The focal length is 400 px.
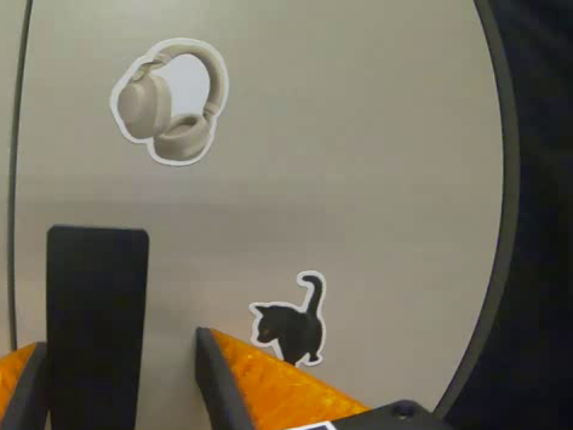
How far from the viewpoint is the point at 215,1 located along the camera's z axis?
0.466 feet

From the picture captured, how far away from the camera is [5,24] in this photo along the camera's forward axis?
10.7 cm

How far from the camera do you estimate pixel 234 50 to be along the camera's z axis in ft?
0.483

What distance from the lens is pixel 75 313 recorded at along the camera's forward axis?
106 mm

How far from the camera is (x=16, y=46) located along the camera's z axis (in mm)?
111

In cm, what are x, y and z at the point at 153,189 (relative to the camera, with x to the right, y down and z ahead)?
(-5.0, -1.1, 14.0)

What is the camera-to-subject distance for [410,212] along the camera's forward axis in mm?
192

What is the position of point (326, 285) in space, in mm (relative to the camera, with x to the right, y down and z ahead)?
(20, 36, 177)

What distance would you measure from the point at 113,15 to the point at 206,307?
0.142 meters

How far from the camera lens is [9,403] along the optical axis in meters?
0.077

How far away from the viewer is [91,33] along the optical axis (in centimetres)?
12.2

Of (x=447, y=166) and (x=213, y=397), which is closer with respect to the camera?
(x=213, y=397)

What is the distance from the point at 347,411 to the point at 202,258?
8.8 centimetres

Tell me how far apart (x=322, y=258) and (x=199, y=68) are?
10.5cm

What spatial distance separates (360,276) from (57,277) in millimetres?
133

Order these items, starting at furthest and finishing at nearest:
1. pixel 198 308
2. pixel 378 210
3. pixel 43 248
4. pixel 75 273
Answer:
pixel 378 210 → pixel 198 308 → pixel 43 248 → pixel 75 273

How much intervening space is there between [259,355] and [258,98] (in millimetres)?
112

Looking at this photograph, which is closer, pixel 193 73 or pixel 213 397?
pixel 213 397

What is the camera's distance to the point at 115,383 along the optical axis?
0.377 ft

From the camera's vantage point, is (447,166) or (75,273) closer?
(75,273)

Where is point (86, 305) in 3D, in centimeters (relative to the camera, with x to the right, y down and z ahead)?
(-6.0, 3.4, 10.7)

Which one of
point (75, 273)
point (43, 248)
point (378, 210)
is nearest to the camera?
point (75, 273)

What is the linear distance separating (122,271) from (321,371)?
125mm
